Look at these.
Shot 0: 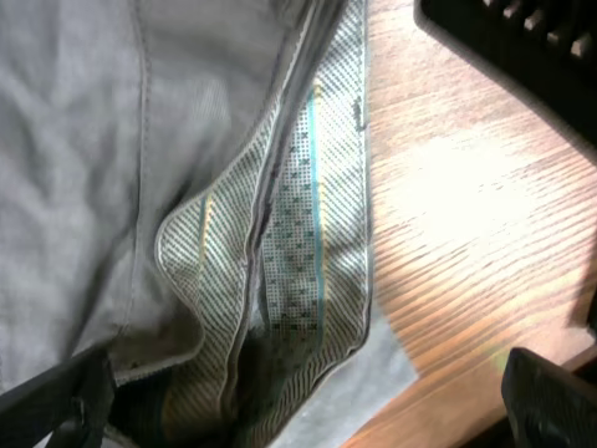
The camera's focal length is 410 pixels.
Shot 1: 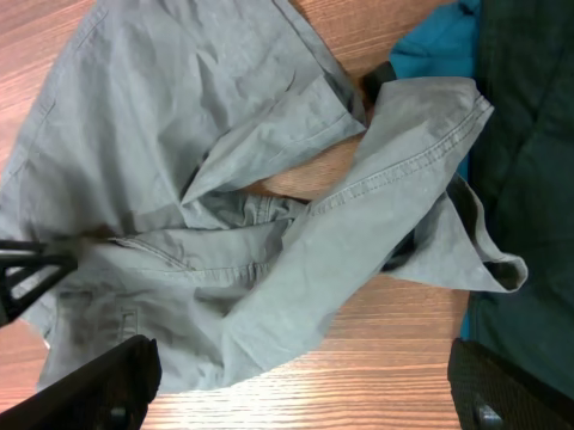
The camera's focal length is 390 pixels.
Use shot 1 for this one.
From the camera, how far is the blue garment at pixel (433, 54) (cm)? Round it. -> 28 cm.
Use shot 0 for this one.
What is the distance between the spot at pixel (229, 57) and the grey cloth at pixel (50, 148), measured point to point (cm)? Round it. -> 7 cm.
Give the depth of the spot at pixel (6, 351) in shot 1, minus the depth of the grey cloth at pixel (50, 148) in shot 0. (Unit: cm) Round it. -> 37 cm.
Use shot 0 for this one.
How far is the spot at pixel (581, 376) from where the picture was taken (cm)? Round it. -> 34 cm.
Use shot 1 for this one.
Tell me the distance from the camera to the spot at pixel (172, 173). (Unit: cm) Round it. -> 38 cm.
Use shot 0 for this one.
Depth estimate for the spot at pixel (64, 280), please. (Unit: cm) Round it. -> 16 cm.
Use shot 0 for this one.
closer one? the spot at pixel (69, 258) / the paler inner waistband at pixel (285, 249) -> The spot at pixel (69, 258).
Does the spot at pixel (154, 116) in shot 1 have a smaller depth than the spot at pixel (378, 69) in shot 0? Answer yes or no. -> No.
